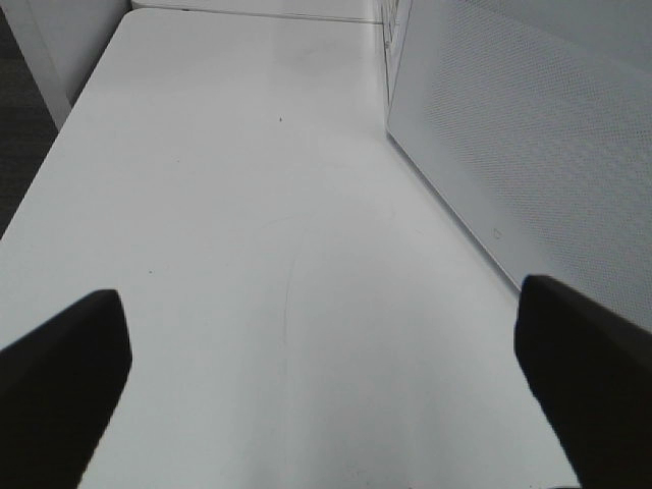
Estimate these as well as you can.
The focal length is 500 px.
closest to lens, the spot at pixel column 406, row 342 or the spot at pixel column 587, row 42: spot at pixel column 587, row 42
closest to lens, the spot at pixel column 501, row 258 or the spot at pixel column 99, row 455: spot at pixel column 99, row 455
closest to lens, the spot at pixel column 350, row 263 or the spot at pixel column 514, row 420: spot at pixel column 514, row 420
